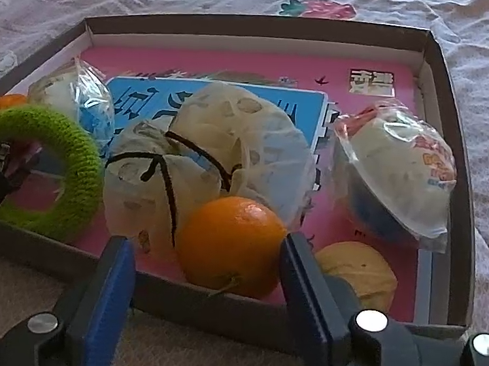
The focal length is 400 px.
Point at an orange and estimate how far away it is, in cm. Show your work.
Location: (230, 241)
Edges: (221, 291), (239, 197)
Size in the image = sqrt((239 - 221)^2 + (291 - 197)^2) = 96 px
Real size ≈ 3.1 cm
Distance from the camera = focal length * real size / size in the image = 400 * 3.1 / 96 = 12.9 cm
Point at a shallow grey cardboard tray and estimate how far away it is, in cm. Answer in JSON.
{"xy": [237, 318], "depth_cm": 12.3}
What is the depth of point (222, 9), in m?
0.398
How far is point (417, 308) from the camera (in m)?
0.127
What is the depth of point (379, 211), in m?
0.128
